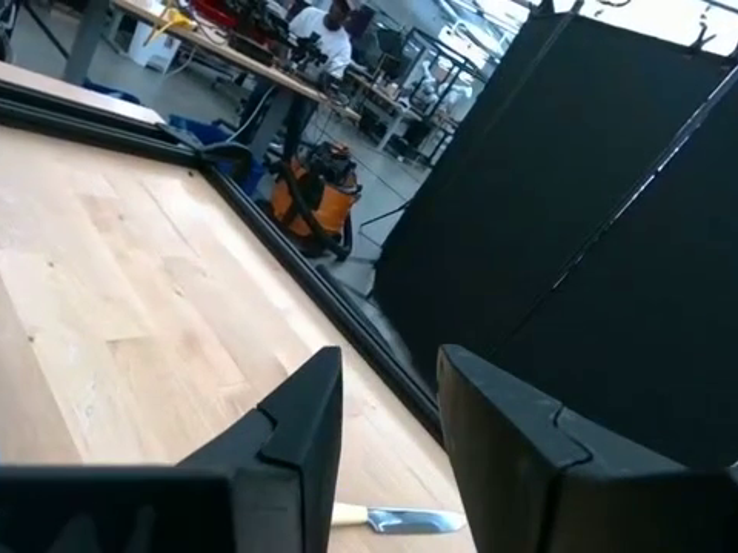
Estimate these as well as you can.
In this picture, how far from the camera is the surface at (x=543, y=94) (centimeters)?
Around 231.7 cm

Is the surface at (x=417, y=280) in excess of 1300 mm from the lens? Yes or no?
Yes

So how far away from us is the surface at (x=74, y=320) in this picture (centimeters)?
Around 32.8 cm

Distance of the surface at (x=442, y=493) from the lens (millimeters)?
Around 413 mm

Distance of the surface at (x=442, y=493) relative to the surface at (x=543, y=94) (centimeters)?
Around 227.6 cm

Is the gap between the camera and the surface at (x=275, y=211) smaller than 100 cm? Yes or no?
No

